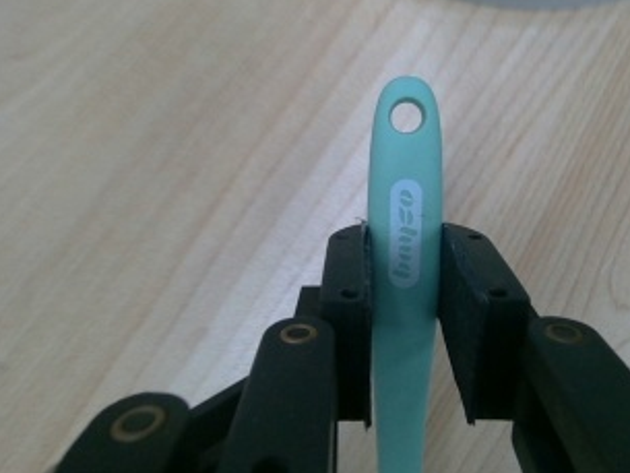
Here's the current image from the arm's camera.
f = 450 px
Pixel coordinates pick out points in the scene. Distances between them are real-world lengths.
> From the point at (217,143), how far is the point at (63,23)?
3.2 inches
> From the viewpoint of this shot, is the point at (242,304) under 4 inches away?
no
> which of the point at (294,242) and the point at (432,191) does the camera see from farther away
the point at (294,242)
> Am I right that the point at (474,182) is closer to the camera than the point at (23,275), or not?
yes
